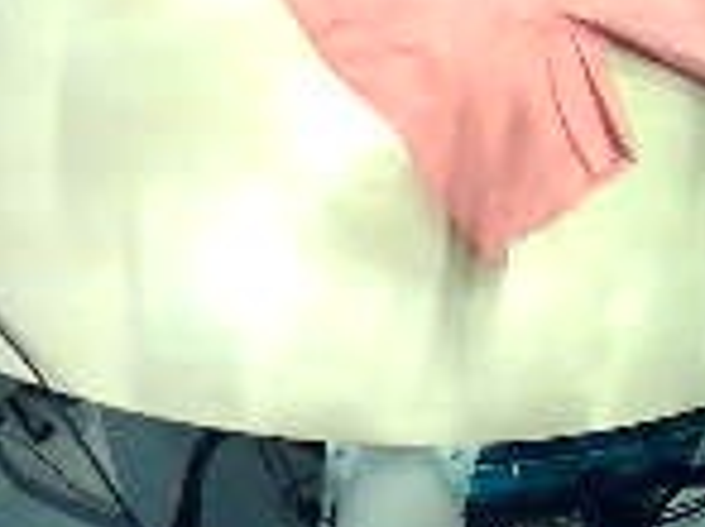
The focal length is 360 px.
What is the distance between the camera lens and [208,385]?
9.99 inches

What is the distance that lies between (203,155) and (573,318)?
287 millimetres

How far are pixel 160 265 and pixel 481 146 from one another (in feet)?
0.763

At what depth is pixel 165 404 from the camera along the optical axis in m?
0.258

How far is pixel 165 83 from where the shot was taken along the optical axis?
214 mm

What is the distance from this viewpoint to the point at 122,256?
237mm

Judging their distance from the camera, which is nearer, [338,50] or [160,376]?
[338,50]

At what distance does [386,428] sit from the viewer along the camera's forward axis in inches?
10.14

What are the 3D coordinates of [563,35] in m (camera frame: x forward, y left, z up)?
(0.189, -0.142, 0.144)

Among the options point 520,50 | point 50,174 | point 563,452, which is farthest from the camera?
point 563,452

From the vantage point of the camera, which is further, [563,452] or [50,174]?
[563,452]

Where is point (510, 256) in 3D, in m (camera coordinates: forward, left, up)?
(0.235, -0.107, 0.004)

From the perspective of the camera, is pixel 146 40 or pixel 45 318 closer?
pixel 146 40

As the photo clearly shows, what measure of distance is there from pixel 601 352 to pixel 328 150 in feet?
0.833

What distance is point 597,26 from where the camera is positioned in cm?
17.9

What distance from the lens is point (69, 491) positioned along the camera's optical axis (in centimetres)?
117.6

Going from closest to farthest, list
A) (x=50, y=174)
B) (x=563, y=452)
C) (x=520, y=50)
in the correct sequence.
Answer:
(x=520, y=50), (x=50, y=174), (x=563, y=452)

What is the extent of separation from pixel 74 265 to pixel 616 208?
0.418m

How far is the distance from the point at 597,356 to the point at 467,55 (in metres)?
0.237

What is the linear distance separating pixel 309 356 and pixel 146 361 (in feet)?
0.433

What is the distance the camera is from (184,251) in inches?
9.27

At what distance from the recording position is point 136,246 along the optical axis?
235mm

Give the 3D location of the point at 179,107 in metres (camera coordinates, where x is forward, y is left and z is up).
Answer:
(0.217, 0.119, 0.109)
